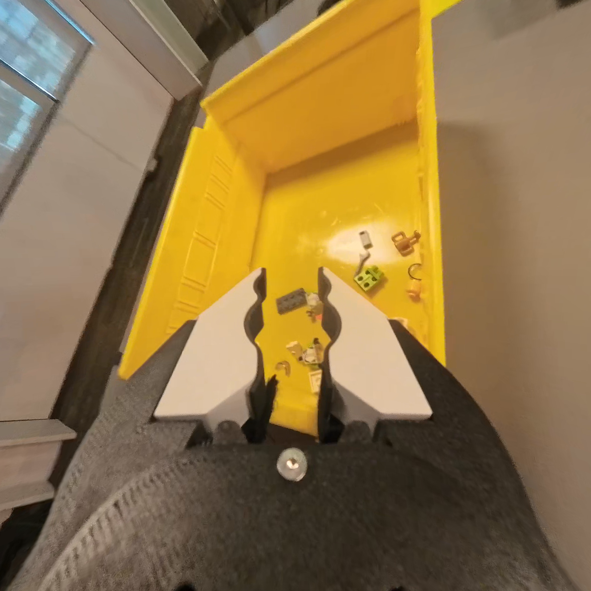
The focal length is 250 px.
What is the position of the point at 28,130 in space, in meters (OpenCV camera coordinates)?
(-2.052, -1.265, 1.903)

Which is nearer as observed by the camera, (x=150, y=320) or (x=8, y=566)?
(x=150, y=320)

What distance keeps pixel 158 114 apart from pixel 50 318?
228.4cm

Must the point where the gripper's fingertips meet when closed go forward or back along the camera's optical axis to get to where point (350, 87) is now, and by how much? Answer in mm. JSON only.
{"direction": "forward", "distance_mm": 71}

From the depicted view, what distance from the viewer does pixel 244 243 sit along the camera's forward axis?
0.297 m

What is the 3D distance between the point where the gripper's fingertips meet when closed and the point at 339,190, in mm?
151

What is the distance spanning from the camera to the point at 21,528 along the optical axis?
0.839 meters

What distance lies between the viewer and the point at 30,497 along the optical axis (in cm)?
156.6

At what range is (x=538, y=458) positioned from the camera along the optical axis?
132 mm

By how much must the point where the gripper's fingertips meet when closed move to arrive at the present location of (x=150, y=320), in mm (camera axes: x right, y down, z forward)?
(-123, 36, 58)

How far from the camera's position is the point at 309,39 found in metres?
0.198

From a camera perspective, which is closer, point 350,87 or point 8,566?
point 350,87

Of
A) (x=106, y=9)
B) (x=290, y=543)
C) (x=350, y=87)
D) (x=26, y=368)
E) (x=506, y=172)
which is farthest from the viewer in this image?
(x=106, y=9)

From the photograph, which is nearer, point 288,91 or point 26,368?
point 288,91

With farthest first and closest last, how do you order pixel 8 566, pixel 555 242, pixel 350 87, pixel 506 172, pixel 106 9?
pixel 106 9 → pixel 8 566 → pixel 350 87 → pixel 506 172 → pixel 555 242

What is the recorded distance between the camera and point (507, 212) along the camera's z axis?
0.176 metres

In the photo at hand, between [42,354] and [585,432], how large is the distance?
2.747 metres

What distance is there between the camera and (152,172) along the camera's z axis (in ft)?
8.298

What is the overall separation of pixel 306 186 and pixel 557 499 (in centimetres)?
30.5

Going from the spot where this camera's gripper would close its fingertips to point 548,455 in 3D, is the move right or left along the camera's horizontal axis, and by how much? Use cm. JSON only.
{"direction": "right", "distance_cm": 13.4}

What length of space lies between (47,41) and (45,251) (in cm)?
172.6

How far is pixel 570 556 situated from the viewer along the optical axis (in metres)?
0.117

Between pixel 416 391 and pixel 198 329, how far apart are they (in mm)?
73

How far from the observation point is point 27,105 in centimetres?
190.8

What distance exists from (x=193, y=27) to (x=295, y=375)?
3.978 m

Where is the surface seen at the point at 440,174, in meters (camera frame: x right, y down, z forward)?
(0.123, -0.102, 0.211)

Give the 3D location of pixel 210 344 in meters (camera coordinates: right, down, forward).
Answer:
(-0.028, 0.017, 0.083)
